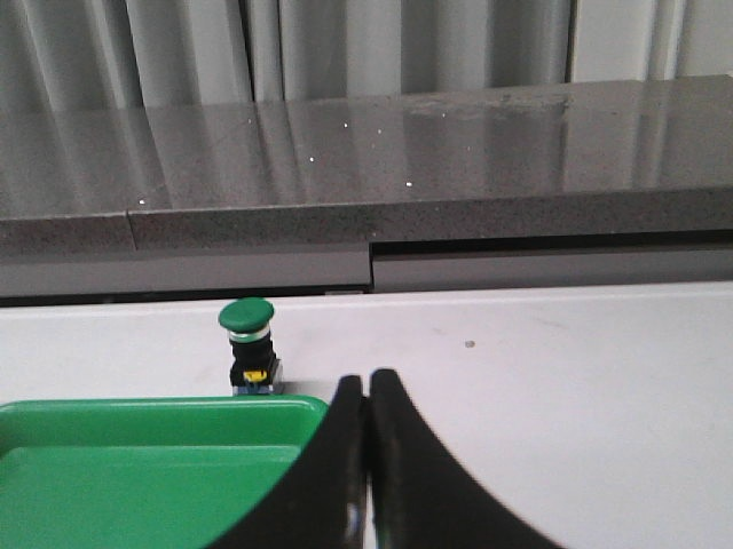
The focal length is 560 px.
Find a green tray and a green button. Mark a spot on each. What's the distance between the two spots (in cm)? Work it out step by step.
Green tray: at (156, 471), depth ≈ 36.3 cm
Green button: at (245, 315), depth ≈ 38.2 cm
Difference in the image plane ≈ 11.1 cm
Depth difference = 38.2 - 36.3 = 1.9 cm
Straight-line distance = sqrt(difference in the image plane^2 + depth difference^2) = sqrt(11.1^2 + 1.9^2) = 11.3 cm
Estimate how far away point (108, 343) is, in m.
0.510
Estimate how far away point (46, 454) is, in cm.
38.3
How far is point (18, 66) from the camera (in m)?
1.025
